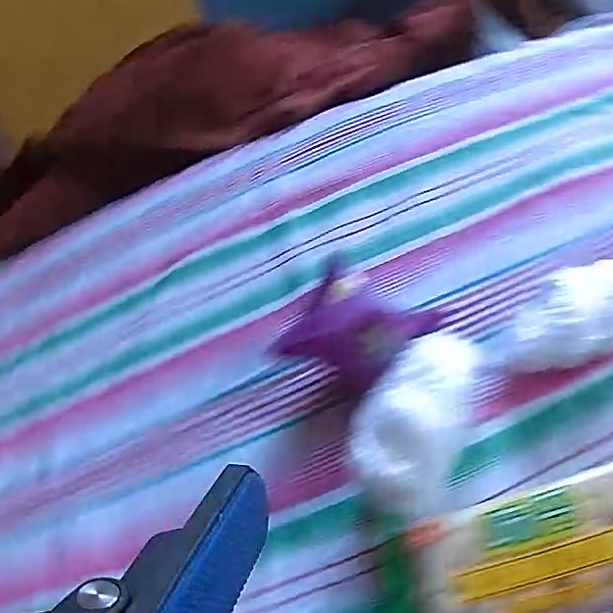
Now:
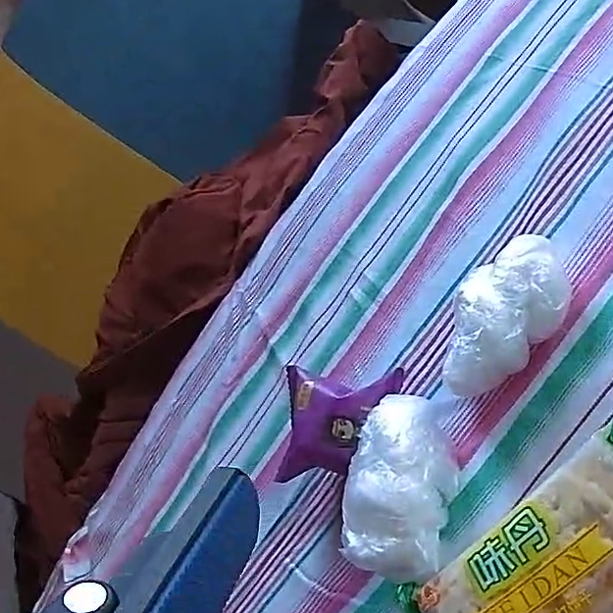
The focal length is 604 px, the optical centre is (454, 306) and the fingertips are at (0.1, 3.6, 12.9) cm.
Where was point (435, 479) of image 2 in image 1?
[456, 426]
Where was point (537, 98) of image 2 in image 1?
out of view
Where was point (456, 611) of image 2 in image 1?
[452, 557]
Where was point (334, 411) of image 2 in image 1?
[370, 321]
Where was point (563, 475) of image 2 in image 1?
[605, 473]
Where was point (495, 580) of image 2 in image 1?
[507, 542]
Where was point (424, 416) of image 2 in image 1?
[481, 366]
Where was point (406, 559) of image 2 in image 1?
[413, 490]
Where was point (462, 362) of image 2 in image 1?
[544, 339]
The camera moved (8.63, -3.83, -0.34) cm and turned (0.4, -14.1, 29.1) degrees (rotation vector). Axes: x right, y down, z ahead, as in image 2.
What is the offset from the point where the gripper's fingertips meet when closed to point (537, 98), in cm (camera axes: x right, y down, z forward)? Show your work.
Match in image 1: out of view, so can't triangulate
Depth by eye ~ 30.9 cm
Right of the camera ~ 4.5 cm
Down from the camera ~ -11.2 cm
From the fingertips = (right, down, depth) - fingertips = (4.5, -11.2, 30.9) - (0.1, 3.6, 12.9) = (4.4, -14.8, 18.0) cm
Between the fingers? no
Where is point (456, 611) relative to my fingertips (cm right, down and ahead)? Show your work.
Match in image 1: (452, 557)
Lens distortion: large, but it has little effect on this depth
Corrected for the turn = (452, 557) rotated by (-0.4, 14.1, -29.1) degrees = (731, 505)
Disparity in x = 731 - 456 = 275 px
Pixels from centre = 731 - 454 = 277 px
Depth = (focal length * move right - pixels from centre * move ahead) / disparity = (604 * 8.63 - 277 * (-0.34)) / 275 = (5212.52 - (-94.18)) / 275 = 5306.7 / 275 = 19.3 cm
Right of the camera ~ 0.1 cm
Down from the camera ~ 10.7 cm
From the fingertips = (right, down, depth) - fingertips = (0.1, 10.7, 19.3) - (0.1, 3.6, 12.9) = (0.0, 7.1, 6.4) cm
Between the fingers? no
